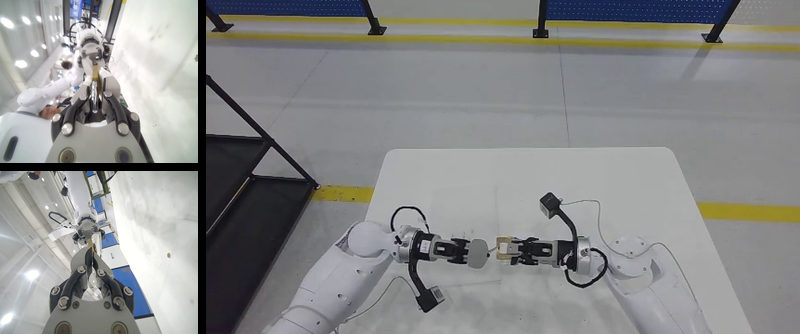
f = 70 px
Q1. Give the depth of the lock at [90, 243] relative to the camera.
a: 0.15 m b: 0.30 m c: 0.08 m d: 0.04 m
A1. a

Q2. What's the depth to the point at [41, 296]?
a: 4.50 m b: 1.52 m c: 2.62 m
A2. c

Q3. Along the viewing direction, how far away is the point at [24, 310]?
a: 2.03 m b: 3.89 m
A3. a

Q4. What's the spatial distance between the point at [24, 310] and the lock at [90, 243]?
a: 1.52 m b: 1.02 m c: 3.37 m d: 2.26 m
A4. c

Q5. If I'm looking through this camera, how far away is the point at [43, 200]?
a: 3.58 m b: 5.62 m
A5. a

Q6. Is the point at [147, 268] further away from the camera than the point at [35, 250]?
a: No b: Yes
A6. a

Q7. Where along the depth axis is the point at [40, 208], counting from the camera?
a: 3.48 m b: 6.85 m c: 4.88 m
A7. a

